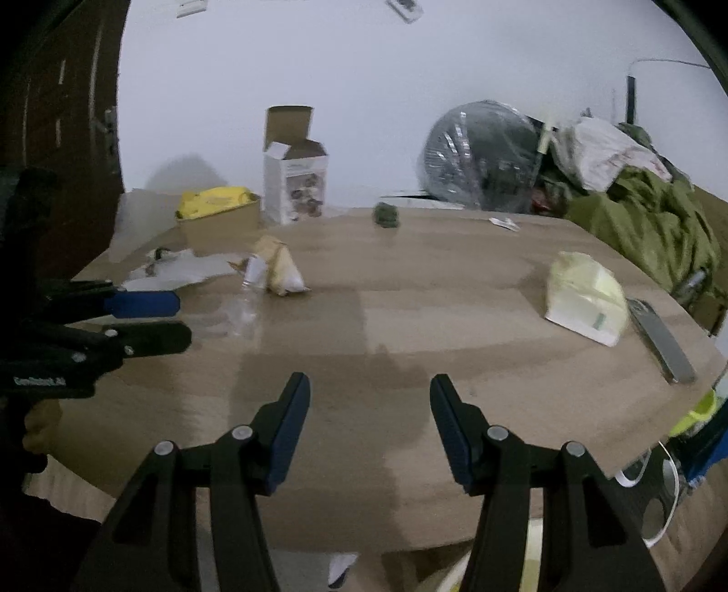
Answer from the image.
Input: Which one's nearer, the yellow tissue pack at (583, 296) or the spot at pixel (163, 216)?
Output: yellow tissue pack at (583, 296)
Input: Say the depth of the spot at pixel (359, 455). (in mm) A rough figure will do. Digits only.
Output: 153
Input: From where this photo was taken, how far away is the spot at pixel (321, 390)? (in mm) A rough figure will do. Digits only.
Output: 195
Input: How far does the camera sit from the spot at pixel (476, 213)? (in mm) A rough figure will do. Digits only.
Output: 577
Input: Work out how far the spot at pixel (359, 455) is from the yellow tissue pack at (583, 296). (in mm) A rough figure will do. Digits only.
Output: 253
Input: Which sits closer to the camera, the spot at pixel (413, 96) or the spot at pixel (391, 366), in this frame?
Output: spot at pixel (391, 366)
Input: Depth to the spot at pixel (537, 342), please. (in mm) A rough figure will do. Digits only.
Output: 232
